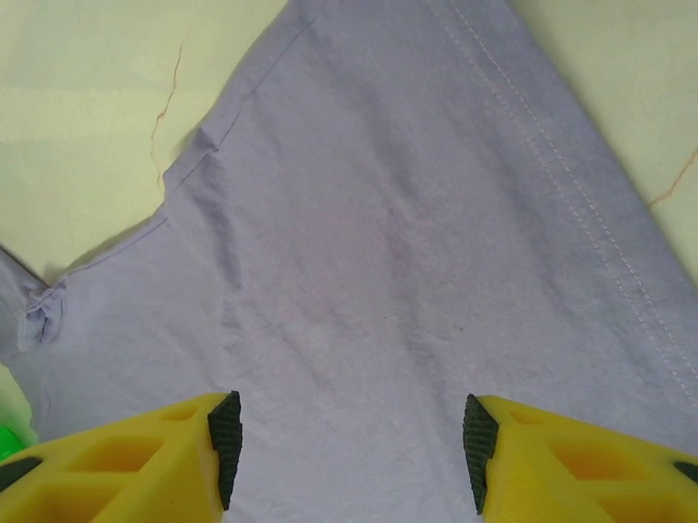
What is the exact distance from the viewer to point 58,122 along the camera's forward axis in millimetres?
307

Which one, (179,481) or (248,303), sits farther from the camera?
(248,303)

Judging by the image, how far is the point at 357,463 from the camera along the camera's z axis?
275mm

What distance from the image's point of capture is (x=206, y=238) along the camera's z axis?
0.27m

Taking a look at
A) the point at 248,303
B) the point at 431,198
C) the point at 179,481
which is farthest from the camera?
the point at 248,303

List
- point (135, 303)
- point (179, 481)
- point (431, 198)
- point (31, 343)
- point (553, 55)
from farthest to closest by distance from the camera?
point (31, 343), point (135, 303), point (431, 198), point (553, 55), point (179, 481)

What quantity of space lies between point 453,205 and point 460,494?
0.553 feet

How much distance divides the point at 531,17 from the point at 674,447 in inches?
7.35

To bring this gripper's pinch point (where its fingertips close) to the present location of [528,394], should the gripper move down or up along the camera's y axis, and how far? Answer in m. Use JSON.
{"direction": "down", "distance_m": 0.031}

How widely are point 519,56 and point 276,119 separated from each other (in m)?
0.12

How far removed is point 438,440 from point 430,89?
0.18m

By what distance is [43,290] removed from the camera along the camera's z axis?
395 millimetres

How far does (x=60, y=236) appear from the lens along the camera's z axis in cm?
35.3

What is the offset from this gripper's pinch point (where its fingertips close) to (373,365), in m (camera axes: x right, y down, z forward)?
(0.014, 0.026, 0.150)

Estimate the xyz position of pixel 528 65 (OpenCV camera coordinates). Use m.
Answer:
(0.070, -0.076, 0.164)

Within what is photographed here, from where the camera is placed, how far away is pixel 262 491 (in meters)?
0.33

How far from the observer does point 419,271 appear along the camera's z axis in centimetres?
21.3

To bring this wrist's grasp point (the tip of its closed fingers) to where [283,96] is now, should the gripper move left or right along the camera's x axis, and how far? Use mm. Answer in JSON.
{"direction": "left", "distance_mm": 34}

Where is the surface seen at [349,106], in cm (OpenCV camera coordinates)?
(0.1, -7.4, 20.3)

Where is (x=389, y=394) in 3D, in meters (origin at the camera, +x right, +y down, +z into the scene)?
(0.025, 0.077, 0.246)

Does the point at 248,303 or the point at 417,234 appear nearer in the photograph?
the point at 417,234

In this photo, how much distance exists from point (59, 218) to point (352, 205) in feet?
0.88

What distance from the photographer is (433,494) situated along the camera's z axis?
25.5 centimetres

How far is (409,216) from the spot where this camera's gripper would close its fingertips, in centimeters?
12.9

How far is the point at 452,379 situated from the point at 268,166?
15.1 centimetres

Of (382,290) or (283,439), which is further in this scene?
(283,439)

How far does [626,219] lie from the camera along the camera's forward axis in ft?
0.54
